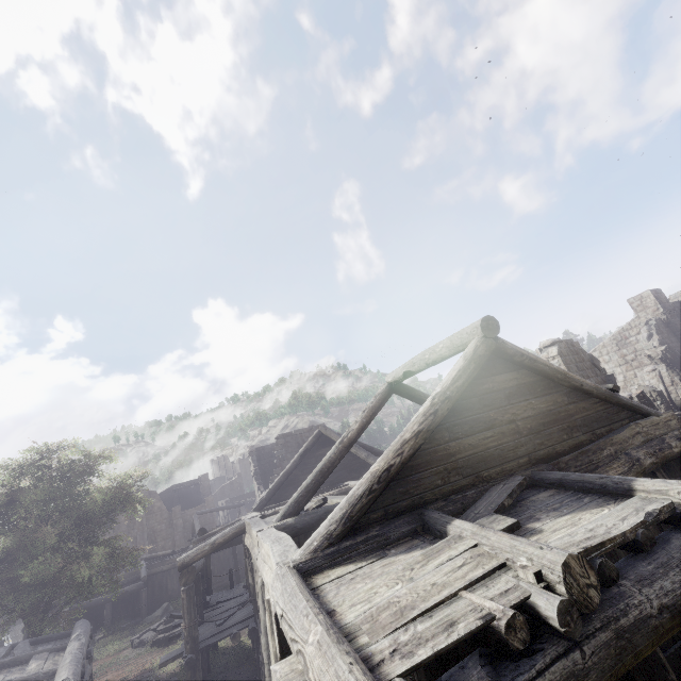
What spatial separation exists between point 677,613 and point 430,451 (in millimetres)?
3035

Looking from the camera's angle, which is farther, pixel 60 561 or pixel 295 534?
pixel 60 561

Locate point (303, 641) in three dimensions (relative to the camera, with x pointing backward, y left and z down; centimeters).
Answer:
(-296, 32, 261)

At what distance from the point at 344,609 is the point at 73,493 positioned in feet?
68.4

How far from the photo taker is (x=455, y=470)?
5637 mm

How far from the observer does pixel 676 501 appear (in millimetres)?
4035

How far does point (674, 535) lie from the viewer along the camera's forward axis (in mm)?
3740

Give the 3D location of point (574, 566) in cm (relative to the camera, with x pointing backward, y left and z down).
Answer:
(-310, -213, 206)

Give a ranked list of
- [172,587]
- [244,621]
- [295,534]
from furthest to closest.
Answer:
[172,587] > [244,621] > [295,534]

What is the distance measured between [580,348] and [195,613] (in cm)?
1626

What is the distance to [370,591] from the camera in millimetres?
3641

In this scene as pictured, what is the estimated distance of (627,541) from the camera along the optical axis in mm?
3590

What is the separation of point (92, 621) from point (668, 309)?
45151mm

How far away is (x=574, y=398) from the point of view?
22.9ft

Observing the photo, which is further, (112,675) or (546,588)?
(112,675)

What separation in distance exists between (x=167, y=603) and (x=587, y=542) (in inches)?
1271

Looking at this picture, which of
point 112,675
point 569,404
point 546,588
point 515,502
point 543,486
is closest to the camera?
point 546,588

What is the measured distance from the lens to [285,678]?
9.16ft

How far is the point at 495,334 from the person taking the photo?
6488 millimetres

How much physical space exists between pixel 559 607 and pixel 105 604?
112 feet

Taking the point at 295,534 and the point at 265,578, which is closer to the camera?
the point at 265,578

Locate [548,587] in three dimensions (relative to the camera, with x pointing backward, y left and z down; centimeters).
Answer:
(-314, -192, 228)

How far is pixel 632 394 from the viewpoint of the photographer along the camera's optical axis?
13.7 meters
